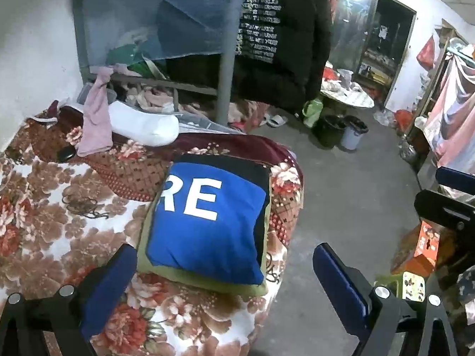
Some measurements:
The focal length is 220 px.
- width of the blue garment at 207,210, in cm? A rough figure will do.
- 23 centimetres
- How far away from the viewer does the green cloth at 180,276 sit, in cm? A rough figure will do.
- 45 centimetres
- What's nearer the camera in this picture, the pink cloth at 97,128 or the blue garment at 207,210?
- the blue garment
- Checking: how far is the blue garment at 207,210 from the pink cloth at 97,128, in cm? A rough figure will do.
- 68 centimetres
